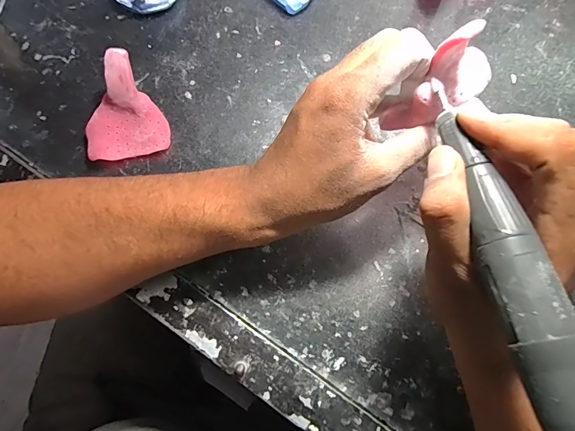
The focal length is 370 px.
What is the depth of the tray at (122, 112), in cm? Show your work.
Edge pixels: (120, 48), (120, 160)
Real span ≈ 8.9 cm
Span in the image = 160 - 48 = 112 px
Distance from the camera = focal length · real span / span in the image = 370 · 8.9 / 112 = 29.4 cm
